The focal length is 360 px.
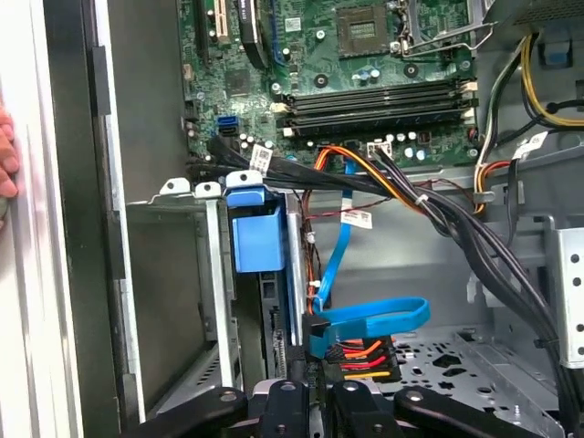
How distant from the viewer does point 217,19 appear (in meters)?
0.300

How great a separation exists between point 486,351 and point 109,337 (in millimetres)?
269

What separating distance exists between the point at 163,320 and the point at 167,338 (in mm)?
13

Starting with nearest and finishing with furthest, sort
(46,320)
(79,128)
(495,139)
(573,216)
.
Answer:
(79,128)
(573,216)
(495,139)
(46,320)

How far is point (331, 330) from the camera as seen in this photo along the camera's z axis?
0.141 metres

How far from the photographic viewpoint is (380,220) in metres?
0.322

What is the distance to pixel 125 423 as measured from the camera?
16.6 cm

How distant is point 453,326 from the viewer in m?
0.318

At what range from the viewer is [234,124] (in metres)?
0.310

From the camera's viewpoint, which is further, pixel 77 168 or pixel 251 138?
pixel 251 138

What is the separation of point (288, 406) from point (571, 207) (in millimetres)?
190

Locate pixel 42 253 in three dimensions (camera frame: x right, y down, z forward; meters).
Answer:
(-0.245, 0.030, 0.355)

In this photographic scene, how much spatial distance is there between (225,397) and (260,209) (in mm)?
94

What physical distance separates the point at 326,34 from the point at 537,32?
16.4 centimetres

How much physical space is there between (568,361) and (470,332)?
6.42 inches

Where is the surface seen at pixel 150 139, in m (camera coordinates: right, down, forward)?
(-0.094, -0.056, 0.242)

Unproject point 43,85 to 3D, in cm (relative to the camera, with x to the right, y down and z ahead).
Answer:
(-24.4, -13.6, 35.4)

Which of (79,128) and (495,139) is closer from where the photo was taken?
(79,128)

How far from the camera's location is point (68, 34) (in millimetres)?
161

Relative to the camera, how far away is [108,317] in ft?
0.532

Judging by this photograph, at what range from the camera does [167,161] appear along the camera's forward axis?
0.268m

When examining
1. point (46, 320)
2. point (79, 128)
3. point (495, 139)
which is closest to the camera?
point (79, 128)

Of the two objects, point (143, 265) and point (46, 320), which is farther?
point (46, 320)
